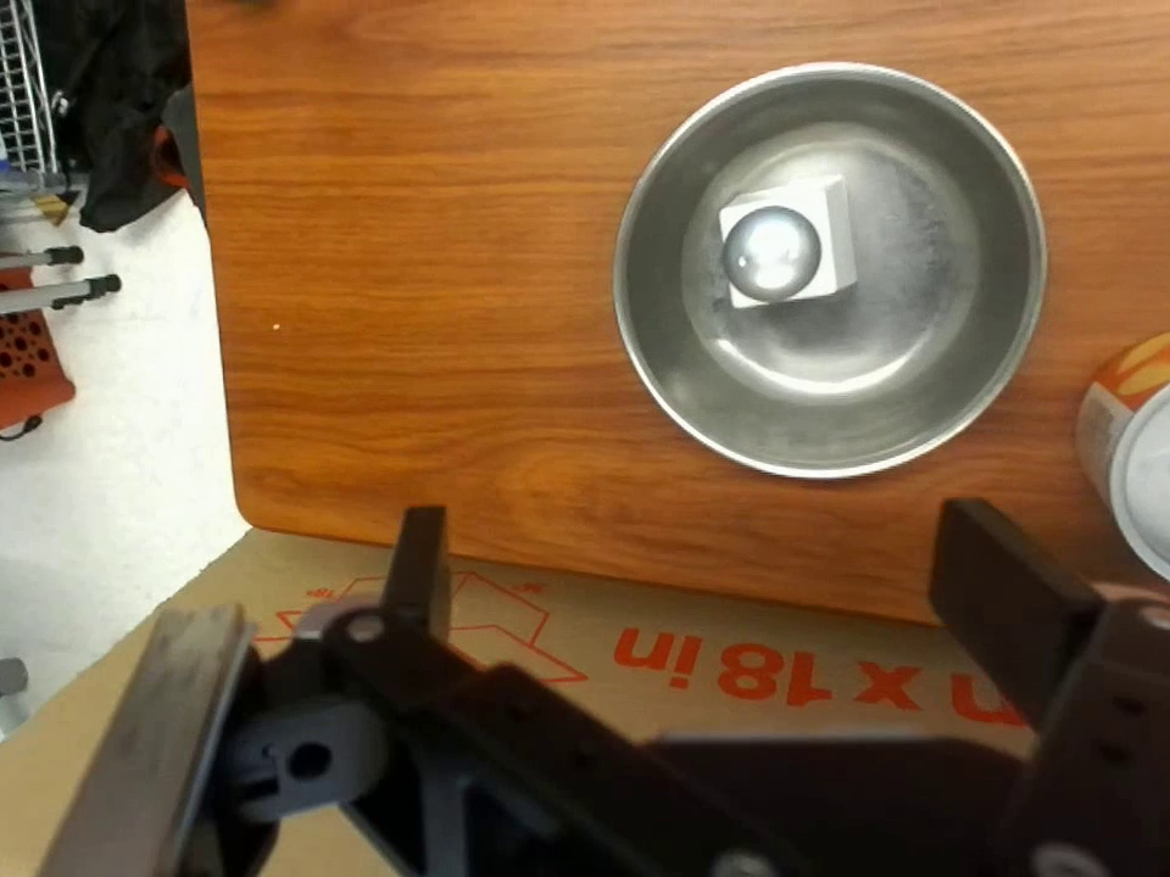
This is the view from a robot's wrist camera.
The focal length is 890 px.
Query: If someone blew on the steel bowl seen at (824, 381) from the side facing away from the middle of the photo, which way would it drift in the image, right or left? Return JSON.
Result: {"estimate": "left"}
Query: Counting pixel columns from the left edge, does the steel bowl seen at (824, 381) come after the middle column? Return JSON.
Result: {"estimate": "yes"}
